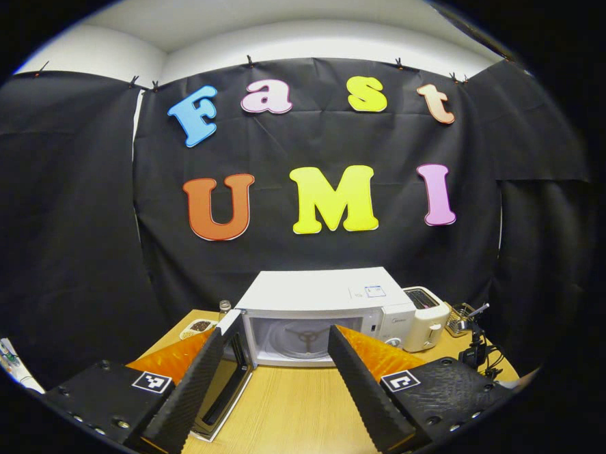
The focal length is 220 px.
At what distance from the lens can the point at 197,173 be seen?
78.4 centimetres

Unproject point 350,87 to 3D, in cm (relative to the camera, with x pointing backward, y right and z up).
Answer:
(-76.5, 22.8, 70.3)

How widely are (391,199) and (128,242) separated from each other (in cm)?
108.9

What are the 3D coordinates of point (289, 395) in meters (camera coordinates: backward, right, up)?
(-0.359, -0.017, -0.439)

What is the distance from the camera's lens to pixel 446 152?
2.509ft

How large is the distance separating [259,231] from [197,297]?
1.400 feet

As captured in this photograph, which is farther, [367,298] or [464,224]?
[464,224]

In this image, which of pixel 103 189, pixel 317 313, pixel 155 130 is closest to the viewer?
pixel 317 313

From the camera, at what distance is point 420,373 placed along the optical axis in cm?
6.5

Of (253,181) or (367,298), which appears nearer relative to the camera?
(367,298)

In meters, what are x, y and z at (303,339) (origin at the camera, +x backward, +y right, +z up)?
(-0.546, 0.010, -0.363)

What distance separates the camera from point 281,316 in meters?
0.396

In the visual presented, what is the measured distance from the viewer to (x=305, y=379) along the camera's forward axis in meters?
0.415

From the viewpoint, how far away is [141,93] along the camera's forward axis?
0.700 meters

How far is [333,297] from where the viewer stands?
0.445 meters

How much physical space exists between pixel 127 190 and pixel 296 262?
0.794m

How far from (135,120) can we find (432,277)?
1.622 m

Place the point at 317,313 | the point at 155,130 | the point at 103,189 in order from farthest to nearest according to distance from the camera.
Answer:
the point at 155,130 → the point at 103,189 → the point at 317,313

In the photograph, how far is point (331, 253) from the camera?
82.0 centimetres

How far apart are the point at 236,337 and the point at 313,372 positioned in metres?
0.243

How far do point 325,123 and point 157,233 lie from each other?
0.860 meters

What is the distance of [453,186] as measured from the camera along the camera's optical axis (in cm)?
77.8
